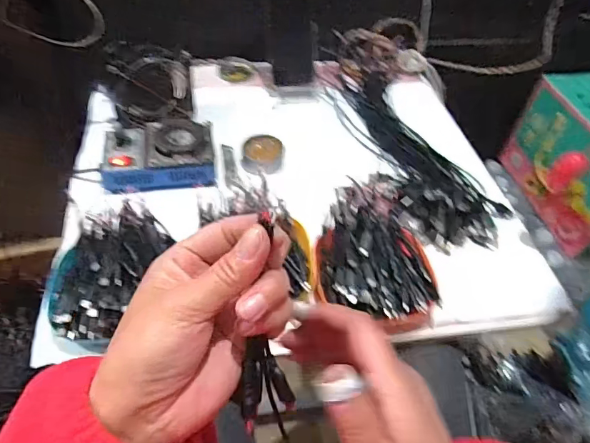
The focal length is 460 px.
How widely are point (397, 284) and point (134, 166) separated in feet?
1.21

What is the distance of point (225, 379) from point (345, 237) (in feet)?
1.03

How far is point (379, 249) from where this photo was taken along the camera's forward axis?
0.52m

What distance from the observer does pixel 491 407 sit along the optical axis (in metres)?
0.82

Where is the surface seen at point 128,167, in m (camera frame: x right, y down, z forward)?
(-0.218, -0.071, 0.609)

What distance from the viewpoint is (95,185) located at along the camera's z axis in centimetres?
62.8

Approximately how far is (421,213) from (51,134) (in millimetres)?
792

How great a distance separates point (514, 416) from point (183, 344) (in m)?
0.78

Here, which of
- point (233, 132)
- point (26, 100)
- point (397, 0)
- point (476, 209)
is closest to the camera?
point (476, 209)

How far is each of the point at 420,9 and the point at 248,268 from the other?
2.456 ft

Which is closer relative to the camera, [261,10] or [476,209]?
[476,209]

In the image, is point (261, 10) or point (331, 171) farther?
point (261, 10)

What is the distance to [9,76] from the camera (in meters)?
0.87

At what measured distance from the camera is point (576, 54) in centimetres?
100.0

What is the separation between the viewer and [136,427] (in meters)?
0.22

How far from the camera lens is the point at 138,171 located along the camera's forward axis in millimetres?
610

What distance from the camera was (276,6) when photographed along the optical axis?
29.61 inches

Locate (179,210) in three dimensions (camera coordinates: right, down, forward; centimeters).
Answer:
(-13.9, -1.3, 56.0)

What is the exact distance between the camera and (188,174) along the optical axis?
62.4 centimetres

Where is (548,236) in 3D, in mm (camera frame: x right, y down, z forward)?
(549, 32, 1002)

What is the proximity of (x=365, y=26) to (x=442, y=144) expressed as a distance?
0.29 metres

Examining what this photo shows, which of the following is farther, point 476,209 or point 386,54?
point 386,54

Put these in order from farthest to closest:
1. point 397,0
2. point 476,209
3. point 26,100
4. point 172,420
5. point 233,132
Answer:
point 26,100 > point 397,0 > point 233,132 > point 476,209 > point 172,420
